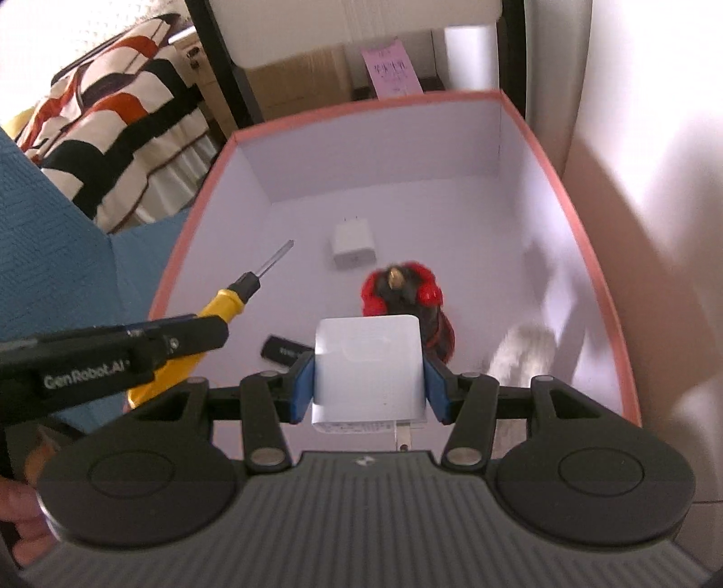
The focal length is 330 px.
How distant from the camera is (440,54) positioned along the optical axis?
99.5cm

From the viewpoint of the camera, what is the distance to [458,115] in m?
0.316

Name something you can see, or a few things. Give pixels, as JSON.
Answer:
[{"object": "pink box", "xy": [582, 226]}]

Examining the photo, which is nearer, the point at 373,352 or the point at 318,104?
the point at 373,352

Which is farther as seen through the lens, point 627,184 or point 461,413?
point 627,184

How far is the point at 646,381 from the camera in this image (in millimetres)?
204

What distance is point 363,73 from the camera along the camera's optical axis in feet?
3.597

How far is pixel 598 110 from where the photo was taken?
0.214 metres

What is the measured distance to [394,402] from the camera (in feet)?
0.392

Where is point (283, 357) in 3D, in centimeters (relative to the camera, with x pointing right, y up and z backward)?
(-7.5, -6.7, -28.3)

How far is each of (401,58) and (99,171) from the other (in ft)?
3.353

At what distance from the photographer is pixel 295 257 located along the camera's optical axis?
0.363 m

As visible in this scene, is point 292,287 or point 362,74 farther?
point 362,74

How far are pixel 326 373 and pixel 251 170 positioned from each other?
311mm

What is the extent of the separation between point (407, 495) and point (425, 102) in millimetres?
345

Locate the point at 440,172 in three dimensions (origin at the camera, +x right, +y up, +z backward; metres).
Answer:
(0.086, 0.129, -0.381)

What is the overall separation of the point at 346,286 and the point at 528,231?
0.187 meters

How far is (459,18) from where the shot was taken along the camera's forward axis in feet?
0.855
